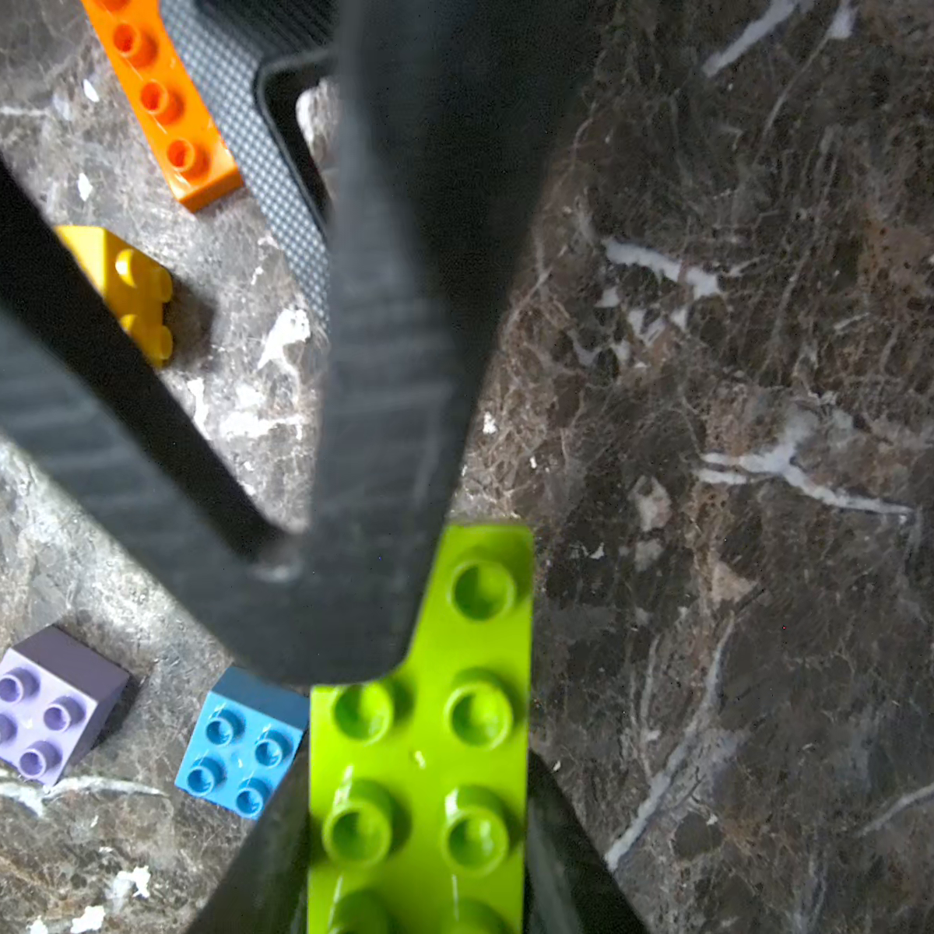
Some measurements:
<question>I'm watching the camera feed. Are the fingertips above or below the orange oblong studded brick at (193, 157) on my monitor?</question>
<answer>below</answer>
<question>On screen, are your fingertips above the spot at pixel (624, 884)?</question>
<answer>yes</answer>
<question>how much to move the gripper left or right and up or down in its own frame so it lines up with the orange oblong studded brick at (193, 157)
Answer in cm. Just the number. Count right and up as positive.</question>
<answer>[-6.3, 9.8]</answer>
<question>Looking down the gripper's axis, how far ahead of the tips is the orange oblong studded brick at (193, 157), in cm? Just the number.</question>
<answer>11.0</answer>
